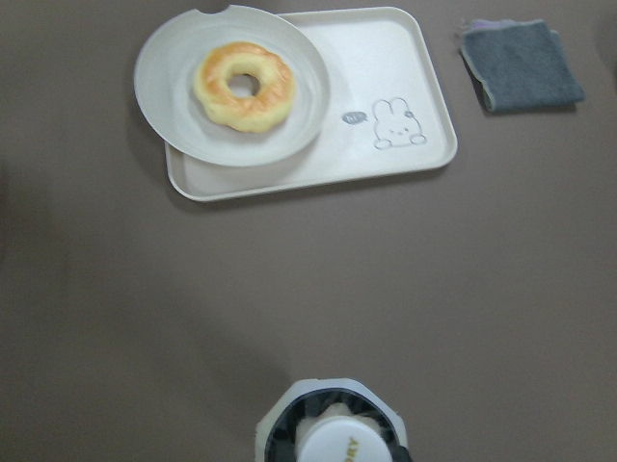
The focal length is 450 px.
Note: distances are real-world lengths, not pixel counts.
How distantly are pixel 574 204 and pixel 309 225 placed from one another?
0.976 ft

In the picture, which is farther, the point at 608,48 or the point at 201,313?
the point at 608,48

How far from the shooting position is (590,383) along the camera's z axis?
43.4cm

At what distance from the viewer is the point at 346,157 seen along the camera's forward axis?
1.575ft

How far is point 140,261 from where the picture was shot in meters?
0.422

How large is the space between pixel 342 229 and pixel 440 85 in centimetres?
22.1

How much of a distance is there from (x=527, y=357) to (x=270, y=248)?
272 mm

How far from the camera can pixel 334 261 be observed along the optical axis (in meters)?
0.444

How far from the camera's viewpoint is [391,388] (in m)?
0.411

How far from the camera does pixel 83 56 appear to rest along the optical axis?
0.485 metres

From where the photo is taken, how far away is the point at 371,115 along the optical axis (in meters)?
0.501

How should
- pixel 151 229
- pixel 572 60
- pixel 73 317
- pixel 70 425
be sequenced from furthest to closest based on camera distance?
pixel 572 60
pixel 151 229
pixel 73 317
pixel 70 425

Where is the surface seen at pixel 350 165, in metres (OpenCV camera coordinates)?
(0.044, -0.073, 0.478)

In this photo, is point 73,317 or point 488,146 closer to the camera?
point 73,317

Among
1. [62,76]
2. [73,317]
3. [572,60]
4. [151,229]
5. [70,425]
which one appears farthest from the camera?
[572,60]

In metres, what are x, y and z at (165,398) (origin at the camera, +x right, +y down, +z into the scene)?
(-0.124, 0.143, 0.387)

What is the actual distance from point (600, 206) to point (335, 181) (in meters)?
0.302

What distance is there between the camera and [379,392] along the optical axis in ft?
1.343

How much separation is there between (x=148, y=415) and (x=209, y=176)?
228 millimetres

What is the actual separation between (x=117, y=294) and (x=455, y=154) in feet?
1.242

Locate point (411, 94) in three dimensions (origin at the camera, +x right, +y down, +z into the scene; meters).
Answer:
(0.118, -0.160, 0.516)

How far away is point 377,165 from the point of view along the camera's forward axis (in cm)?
48.1
